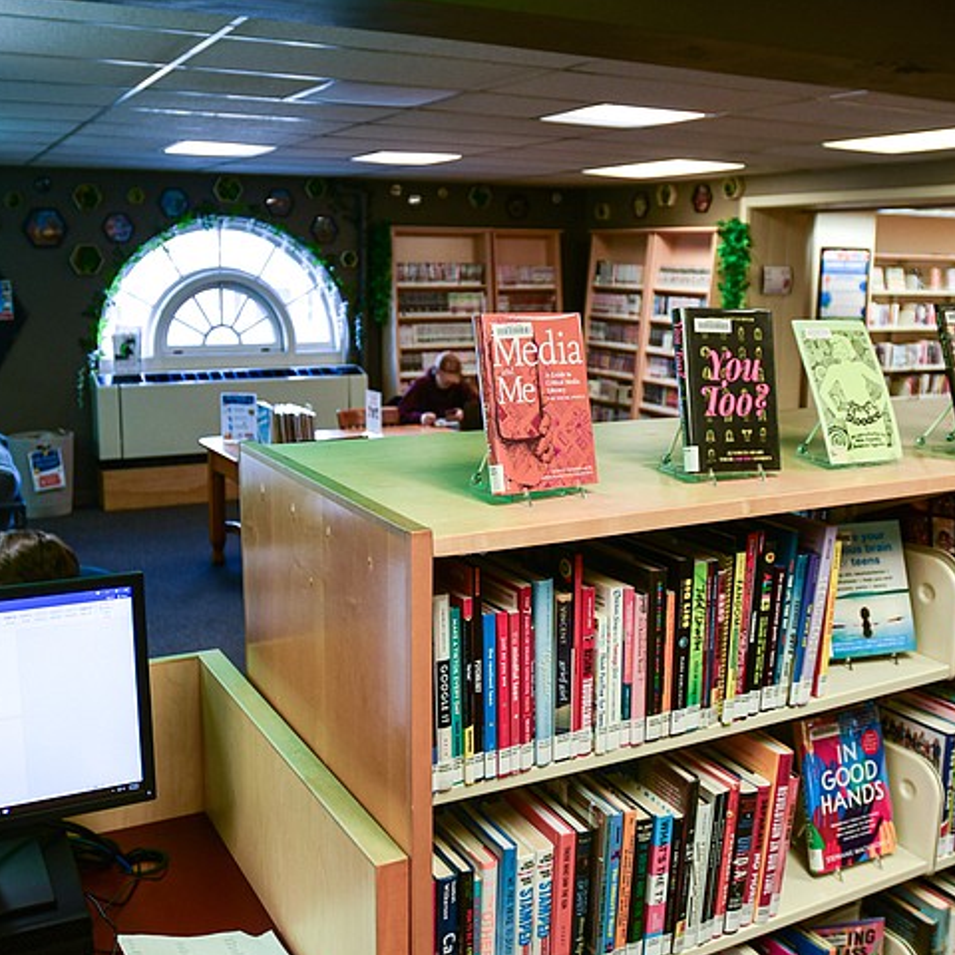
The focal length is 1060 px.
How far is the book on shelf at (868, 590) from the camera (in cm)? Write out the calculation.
Edges: (862, 521), (873, 658)
Real size: about 24.7 cm
Size in pixels = sqrt((873 - 862)^2 + (658 - 521)^2) = 137 px
Depth = focal length * real size / size in pixels = 1060 * 24.7 / 137 = 191.1 cm
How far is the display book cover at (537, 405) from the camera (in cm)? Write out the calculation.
Edges: (529, 313), (544, 494)
Real size: about 26.1 cm
Size in pixels = sqrt((544 - 529)^2 + (494 - 313)^2) = 182 px
Depth = focal length * real size / size in pixels = 1060 * 26.1 / 182 = 152.0 cm
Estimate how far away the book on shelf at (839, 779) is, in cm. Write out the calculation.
Edges: (834, 713), (852, 867)
Real size: about 27.4 cm
Size in pixels = sqrt((852 - 834)^2 + (867 - 713)^2) = 155 px
Depth = focal length * real size / size in pixels = 1060 * 27.4 / 155 = 187.4 cm
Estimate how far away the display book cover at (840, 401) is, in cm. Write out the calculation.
Edges: (829, 319), (864, 466)
Real size: about 26.4 cm
Size in pixels = sqrt((864 - 829)^2 + (466 - 319)^2) = 151 px
Depth = focal length * real size / size in pixels = 1060 * 26.4 / 151 = 185.3 cm
